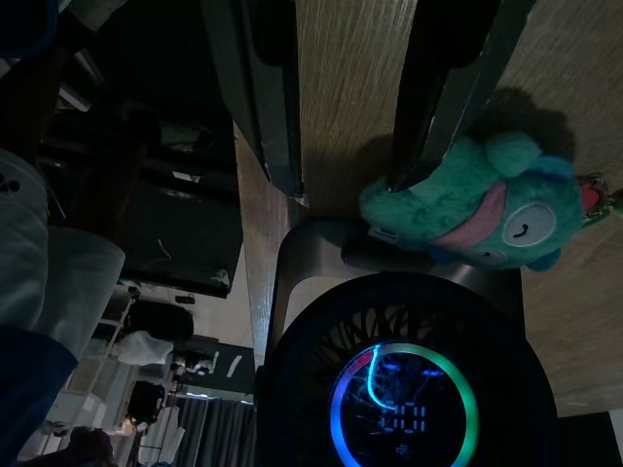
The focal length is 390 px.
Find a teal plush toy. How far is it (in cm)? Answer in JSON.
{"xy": [498, 206], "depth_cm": 17.9}
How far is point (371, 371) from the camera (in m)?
0.178
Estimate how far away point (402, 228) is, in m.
0.197
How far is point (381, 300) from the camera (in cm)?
18.4
